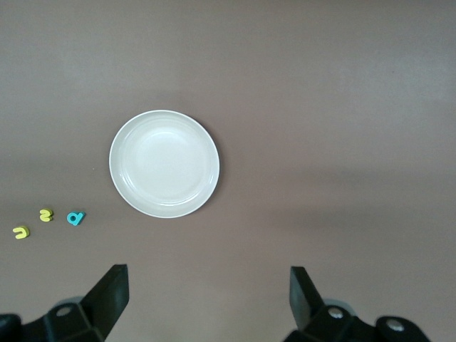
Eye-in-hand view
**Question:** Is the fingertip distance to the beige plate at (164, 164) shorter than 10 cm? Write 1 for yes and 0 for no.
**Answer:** 0

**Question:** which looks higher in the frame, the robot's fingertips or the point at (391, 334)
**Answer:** the robot's fingertips

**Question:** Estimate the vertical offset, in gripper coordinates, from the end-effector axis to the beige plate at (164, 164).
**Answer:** up by 3.3 cm

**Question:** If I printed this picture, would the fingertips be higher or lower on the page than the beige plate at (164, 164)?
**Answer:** lower

